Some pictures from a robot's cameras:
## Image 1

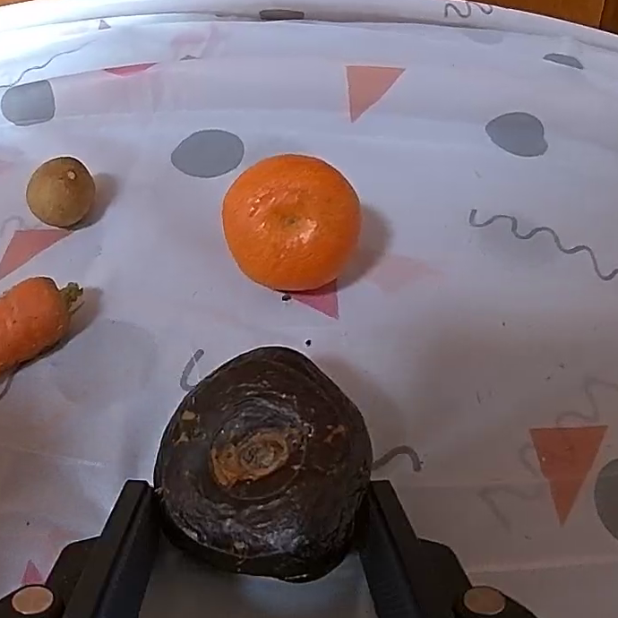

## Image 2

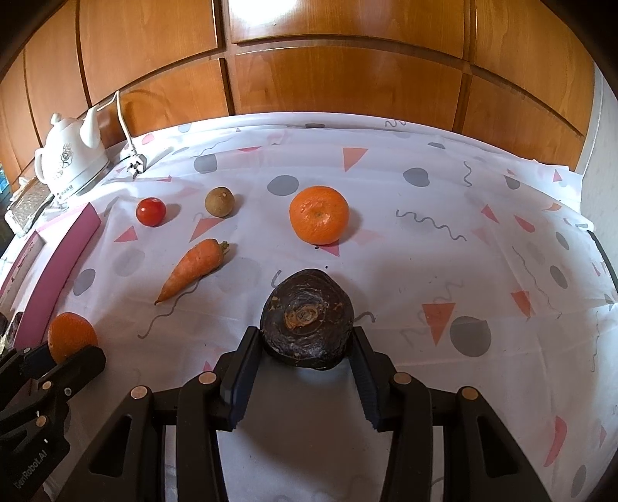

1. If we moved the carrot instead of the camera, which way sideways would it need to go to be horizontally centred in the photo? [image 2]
right
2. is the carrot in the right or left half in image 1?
left
